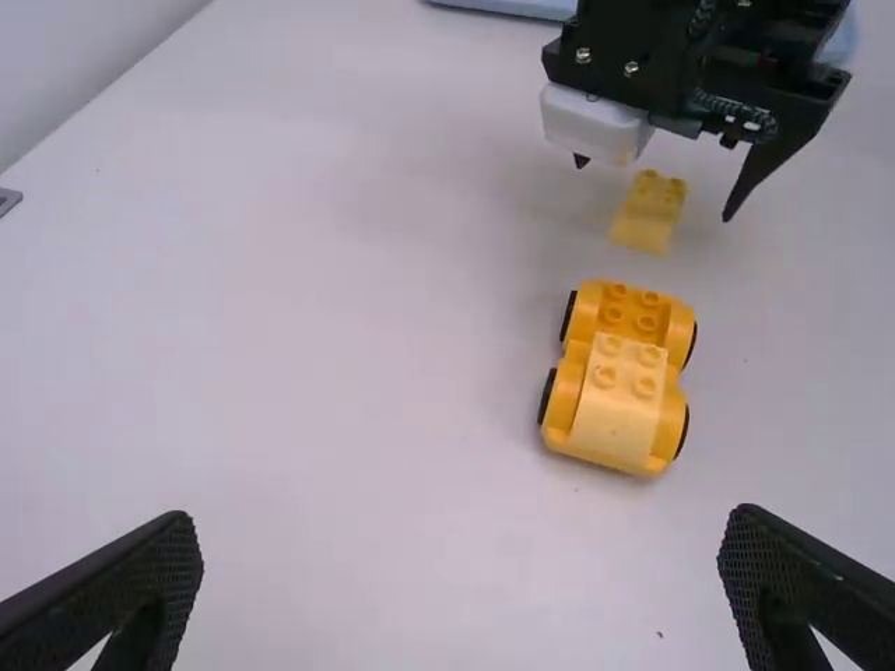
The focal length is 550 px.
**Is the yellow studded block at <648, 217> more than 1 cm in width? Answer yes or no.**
yes

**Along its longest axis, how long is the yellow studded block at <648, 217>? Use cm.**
4.5 cm

